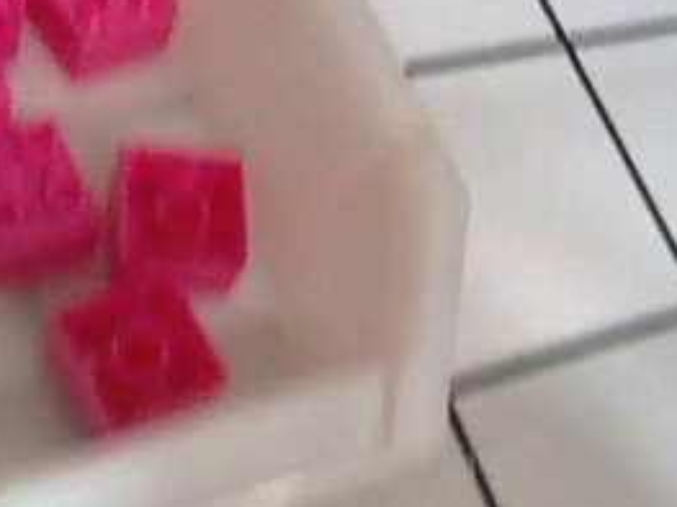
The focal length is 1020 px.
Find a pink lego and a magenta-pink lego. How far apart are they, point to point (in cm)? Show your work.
Pink lego: at (99, 6), depth ≈ 26.7 cm
Magenta-pink lego: at (135, 356), depth ≈ 23.3 cm
Difference across the image ≈ 9.3 cm
Depth difference = 26.7 - 23.3 = 3.4 cm
Distance = √(difference across the image² + depth difference²) = √(9.3² + 3.4²) = 9.9 cm
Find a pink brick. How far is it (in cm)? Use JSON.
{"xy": [14, 194], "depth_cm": 23.8}
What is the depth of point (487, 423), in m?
0.279
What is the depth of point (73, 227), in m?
0.242
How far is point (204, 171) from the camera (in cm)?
25.2
